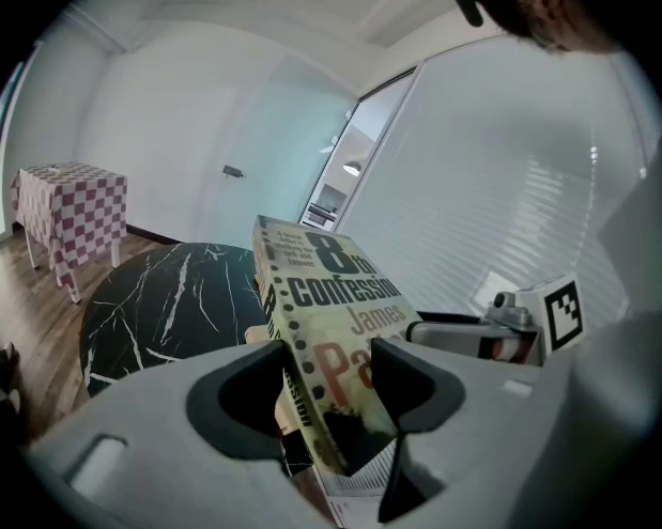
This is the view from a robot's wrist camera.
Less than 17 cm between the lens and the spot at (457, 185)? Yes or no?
No

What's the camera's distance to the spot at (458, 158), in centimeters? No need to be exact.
38 cm

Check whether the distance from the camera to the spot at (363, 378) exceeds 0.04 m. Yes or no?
Yes

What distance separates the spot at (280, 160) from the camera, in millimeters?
1416 mm

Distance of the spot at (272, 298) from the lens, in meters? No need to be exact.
0.11 m

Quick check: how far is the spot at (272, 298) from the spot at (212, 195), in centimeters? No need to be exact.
177 cm

